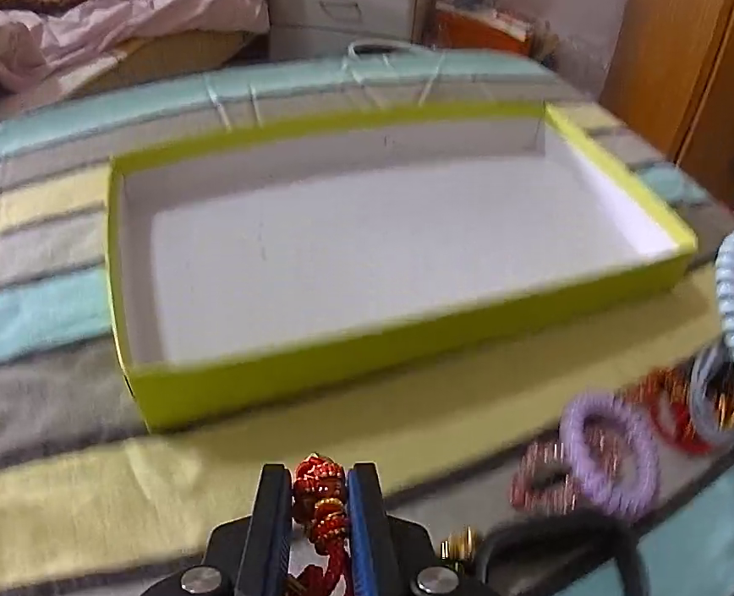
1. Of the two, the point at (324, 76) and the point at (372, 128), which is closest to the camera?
the point at (372, 128)
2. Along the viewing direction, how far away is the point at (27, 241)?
0.237 m
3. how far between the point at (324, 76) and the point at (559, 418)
0.326 m
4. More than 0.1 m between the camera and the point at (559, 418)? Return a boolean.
true
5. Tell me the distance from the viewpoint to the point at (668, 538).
0.158 m
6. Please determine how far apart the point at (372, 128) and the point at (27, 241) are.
0.205 m
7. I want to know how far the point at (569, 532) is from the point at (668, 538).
0.053 m
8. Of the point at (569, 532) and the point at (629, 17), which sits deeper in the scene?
the point at (629, 17)
